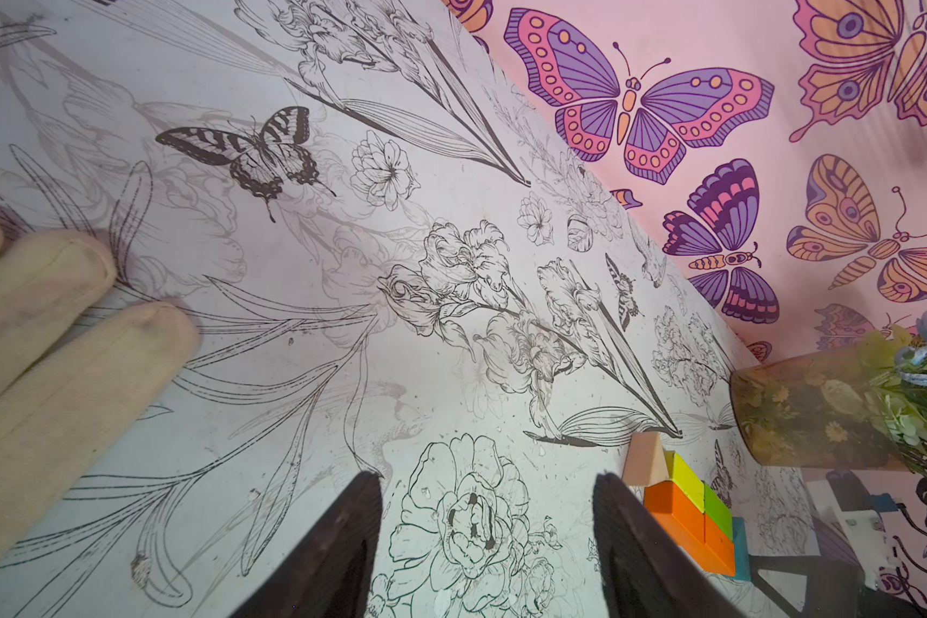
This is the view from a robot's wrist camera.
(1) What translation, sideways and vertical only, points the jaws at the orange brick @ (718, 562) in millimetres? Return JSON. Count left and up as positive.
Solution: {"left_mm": -224, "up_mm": -298}
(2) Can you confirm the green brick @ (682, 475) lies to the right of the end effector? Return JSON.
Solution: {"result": true}
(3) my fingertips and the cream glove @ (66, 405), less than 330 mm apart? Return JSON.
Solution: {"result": true}
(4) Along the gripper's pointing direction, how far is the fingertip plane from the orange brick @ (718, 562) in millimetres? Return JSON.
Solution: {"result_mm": 142}
